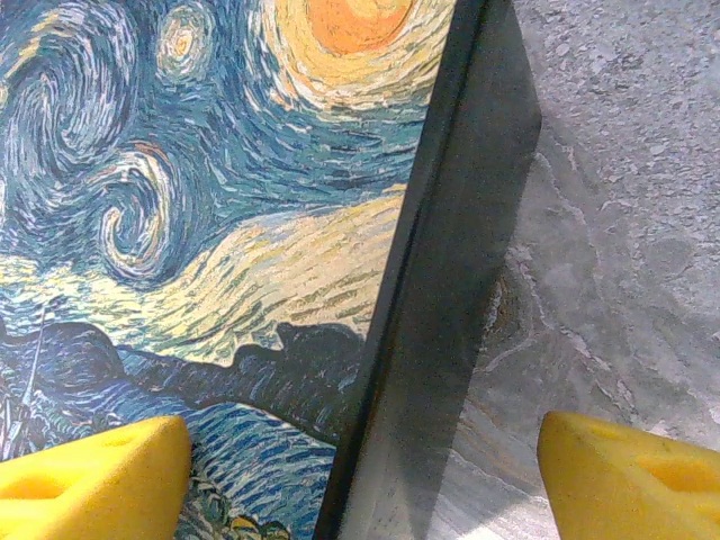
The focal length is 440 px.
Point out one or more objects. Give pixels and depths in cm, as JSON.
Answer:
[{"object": "swirling blue-and-yellow painted lid", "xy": [203, 203], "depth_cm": 9.2}]

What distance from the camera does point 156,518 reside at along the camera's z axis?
0.262 ft

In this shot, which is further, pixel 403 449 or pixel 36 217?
pixel 36 217

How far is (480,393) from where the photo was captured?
0.146 metres

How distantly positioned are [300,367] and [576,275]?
3.83 inches

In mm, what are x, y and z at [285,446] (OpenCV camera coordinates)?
(-14, 31, 77)

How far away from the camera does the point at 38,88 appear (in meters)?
0.129

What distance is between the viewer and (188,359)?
0.090 meters

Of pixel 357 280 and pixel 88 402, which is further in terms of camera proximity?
pixel 88 402

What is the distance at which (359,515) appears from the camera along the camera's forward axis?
0.259ft

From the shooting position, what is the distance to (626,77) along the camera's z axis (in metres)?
0.132

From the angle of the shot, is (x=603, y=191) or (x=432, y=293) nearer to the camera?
(x=432, y=293)

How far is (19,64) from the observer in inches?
5.30

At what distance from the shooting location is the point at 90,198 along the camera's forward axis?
0.112 m

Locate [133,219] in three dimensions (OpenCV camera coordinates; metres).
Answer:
(-0.054, -0.012, 0.103)

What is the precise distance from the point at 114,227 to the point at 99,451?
0.055m

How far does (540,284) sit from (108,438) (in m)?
0.122

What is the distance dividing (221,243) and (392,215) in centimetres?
3.7
